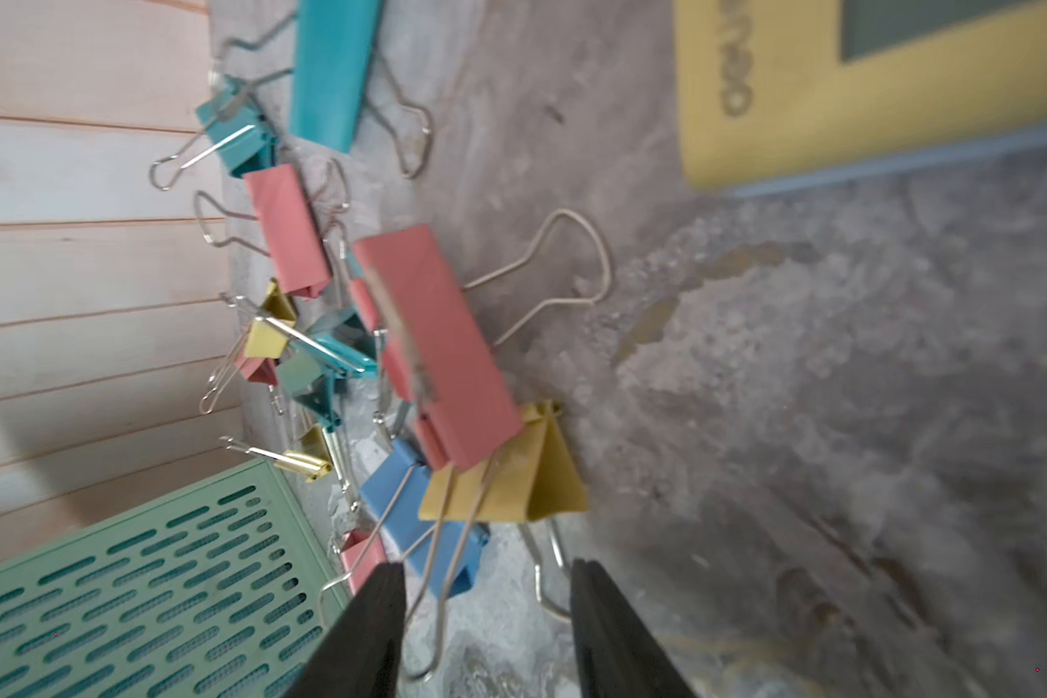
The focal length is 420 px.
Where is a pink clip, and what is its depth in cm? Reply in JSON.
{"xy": [275, 189], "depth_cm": 18.0}
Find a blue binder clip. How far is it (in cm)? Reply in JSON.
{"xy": [404, 527], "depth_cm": 14.9}
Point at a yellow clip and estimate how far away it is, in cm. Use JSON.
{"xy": [537, 488], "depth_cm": 9.8}
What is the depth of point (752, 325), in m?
0.070
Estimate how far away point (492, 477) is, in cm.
10.3
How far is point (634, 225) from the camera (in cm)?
8.1
